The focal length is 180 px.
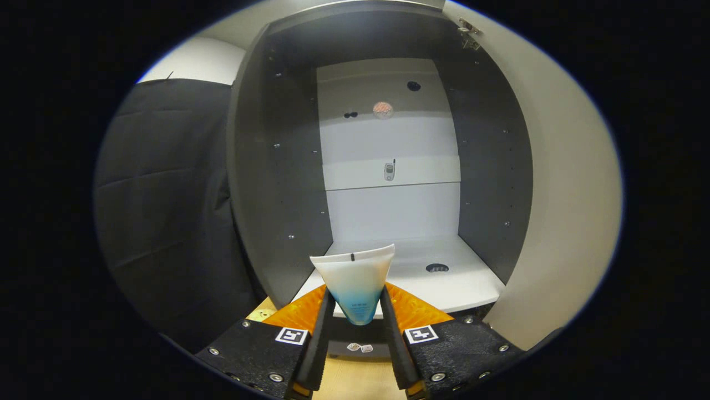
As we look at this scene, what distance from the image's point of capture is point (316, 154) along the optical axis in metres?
0.409

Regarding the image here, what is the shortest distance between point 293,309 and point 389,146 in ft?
1.395

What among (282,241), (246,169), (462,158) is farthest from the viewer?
(462,158)

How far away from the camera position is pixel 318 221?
401 millimetres

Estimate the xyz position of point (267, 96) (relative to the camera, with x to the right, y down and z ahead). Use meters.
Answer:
(-0.140, -0.194, 0.200)

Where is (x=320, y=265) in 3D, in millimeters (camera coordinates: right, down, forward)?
(-22, 38, 99)

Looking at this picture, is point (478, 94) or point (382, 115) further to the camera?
point (382, 115)

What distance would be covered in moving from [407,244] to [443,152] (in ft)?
0.917

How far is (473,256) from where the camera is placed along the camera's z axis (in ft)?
1.058

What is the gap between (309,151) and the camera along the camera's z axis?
367mm

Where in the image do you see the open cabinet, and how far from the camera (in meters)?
(277, 183), 0.251 meters

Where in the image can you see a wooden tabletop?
(355, 380)

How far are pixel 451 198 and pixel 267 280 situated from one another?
44.5 centimetres

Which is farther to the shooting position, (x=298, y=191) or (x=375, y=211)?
(x=375, y=211)

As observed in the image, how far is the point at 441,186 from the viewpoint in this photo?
422 mm

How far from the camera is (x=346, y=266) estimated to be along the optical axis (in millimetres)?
97

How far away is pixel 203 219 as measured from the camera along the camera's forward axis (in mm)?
619

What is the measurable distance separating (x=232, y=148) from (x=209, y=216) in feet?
2.497

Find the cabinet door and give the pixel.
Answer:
[560, 183]

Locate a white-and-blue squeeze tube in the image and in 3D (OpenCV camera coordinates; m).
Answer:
[355, 280], at (-0.002, 0.051, 0.102)

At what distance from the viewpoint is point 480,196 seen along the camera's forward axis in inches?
12.29
